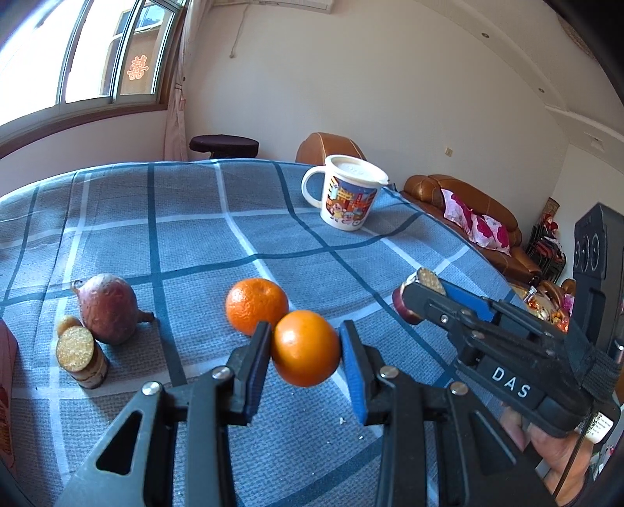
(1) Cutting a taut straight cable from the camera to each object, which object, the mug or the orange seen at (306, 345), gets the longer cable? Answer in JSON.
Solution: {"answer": "the mug"}
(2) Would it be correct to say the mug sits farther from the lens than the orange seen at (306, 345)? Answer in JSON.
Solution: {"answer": "yes"}
